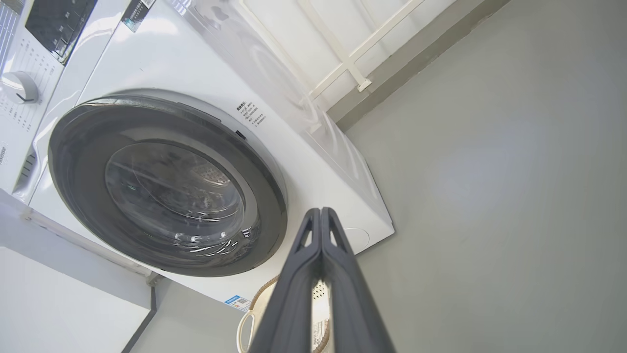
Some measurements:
nearer to lens (the spot at (x=575, y=102) / the spot at (x=484, y=120))	The spot at (x=575, y=102)
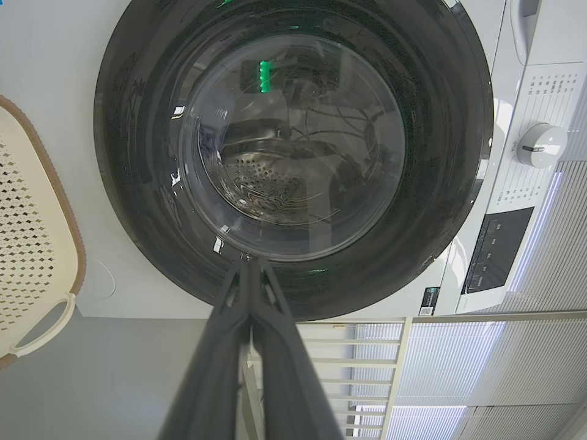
nearer to lens (the spot at (x=96, y=384) / the spot at (x=12, y=43))	The spot at (x=12, y=43)
